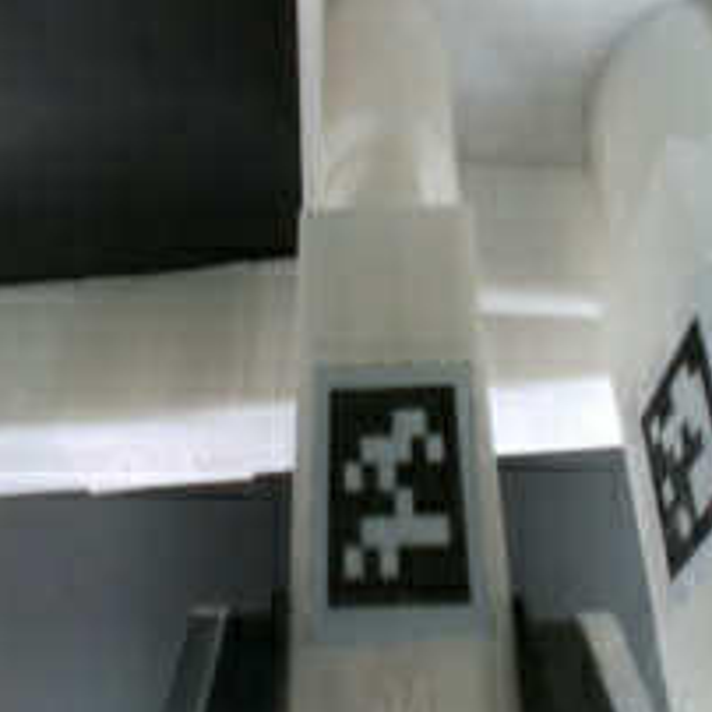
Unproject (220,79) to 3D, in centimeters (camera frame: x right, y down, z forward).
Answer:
(-3.3, -3.8, 13.6)

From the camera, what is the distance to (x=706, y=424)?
9.3 centimetres

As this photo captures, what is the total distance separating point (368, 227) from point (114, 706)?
1.090ft

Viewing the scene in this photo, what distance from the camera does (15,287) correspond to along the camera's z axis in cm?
16.8

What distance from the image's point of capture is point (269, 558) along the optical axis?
0.25 metres

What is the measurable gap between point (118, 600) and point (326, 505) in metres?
0.24

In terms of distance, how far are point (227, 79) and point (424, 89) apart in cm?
5.0

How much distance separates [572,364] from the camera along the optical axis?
0.14 meters

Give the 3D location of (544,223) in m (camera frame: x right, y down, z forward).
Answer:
(0.048, -0.019, 0.141)

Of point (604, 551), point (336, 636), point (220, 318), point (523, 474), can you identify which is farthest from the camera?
point (604, 551)

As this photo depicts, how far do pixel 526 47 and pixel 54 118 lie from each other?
0.12 m

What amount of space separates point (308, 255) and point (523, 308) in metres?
0.07

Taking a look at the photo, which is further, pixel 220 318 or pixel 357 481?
pixel 220 318

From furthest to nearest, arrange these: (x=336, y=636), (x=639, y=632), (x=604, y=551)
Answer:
1. (x=639, y=632)
2. (x=604, y=551)
3. (x=336, y=636)

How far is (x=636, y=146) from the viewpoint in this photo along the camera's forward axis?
0.12m

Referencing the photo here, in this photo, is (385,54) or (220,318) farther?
(220,318)

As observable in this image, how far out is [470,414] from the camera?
75 millimetres

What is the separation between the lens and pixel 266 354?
155mm

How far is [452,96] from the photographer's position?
0.14 metres

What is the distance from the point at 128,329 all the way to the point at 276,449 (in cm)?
4.7

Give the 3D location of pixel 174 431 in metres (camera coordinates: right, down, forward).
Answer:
(-0.049, 0.012, 0.151)

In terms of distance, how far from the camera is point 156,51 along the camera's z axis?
0.436 feet

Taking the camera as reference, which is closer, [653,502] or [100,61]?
[653,502]
